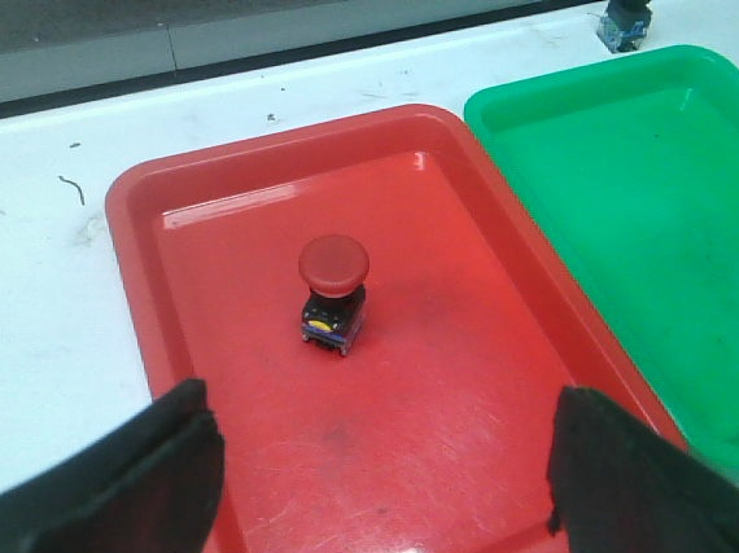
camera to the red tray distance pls 34.7cm
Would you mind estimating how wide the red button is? 3.7cm
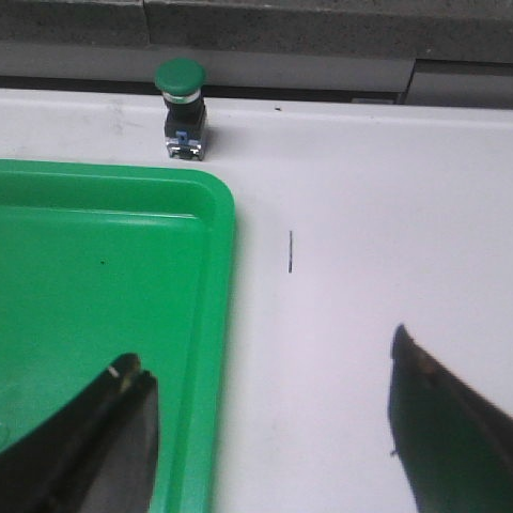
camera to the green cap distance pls 38.7cm
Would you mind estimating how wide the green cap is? 3.6cm
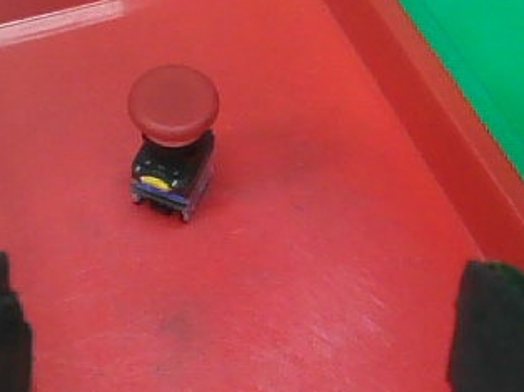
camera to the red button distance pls 33.9cm
